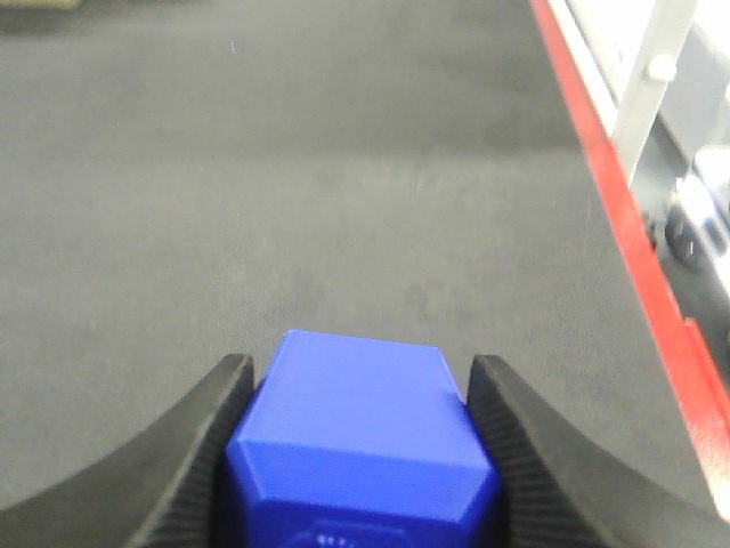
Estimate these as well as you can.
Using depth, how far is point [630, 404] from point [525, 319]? approx. 99 millimetres
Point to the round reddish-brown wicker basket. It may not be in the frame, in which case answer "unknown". unknown
